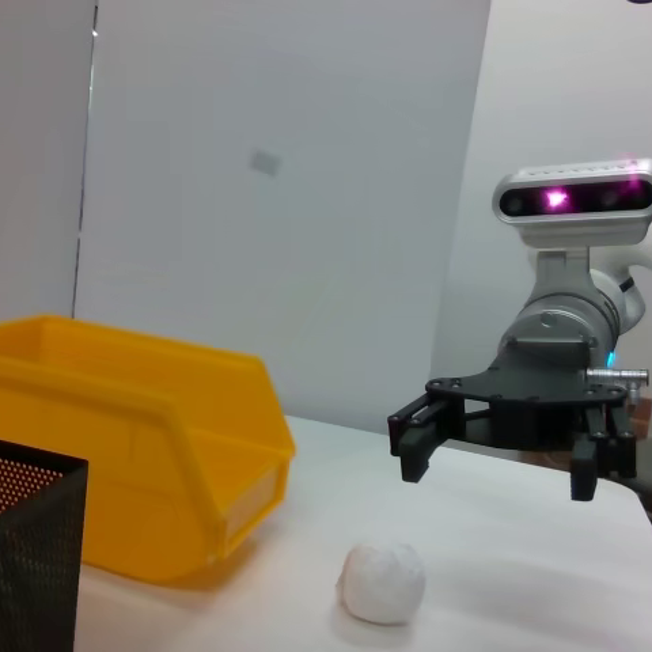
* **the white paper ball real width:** 49 mm.
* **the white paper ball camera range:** 478 mm.
